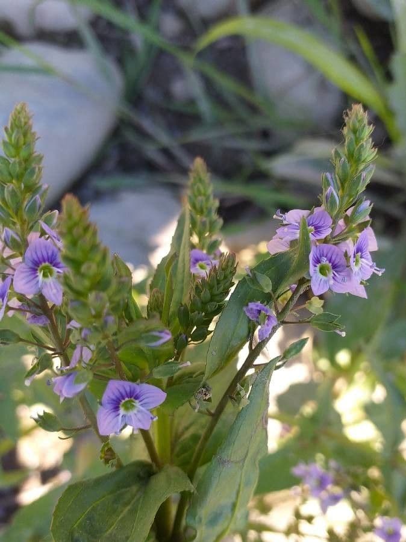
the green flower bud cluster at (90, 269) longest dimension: 0.017 m.
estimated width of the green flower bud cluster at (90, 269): 0.008 m.
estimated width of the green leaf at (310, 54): 0.009 m.
